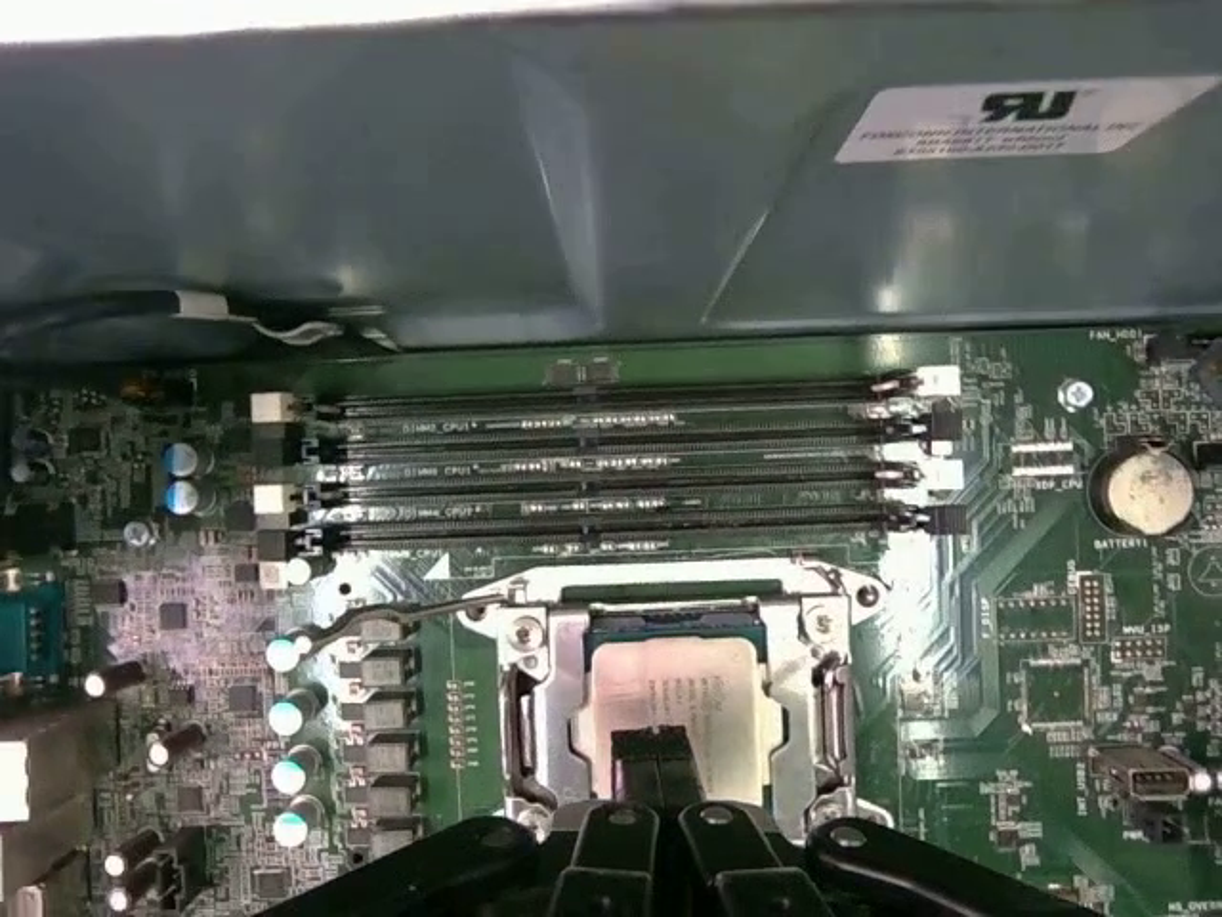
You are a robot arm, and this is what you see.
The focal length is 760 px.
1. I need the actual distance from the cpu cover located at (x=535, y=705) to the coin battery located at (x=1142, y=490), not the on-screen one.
15.1 centimetres
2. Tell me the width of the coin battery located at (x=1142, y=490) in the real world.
2.3 centimetres
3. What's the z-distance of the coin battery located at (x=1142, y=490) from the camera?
17.5 centimetres
